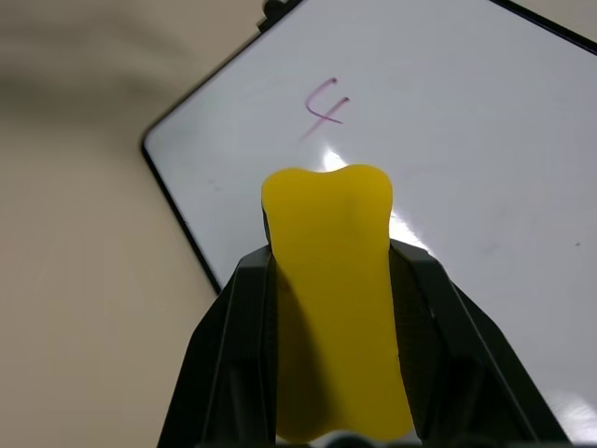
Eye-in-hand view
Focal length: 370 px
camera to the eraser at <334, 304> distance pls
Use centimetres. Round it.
Roughly 9 centimetres from the viewpoint.
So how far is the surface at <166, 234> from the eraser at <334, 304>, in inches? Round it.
Looks like 6 inches.
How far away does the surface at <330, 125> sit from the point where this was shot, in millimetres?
Roughly 195 millimetres.
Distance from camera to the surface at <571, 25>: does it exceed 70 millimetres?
yep
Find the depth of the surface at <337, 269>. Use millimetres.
Its depth is about 90 millimetres.
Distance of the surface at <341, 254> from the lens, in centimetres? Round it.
It's about 9 centimetres away.
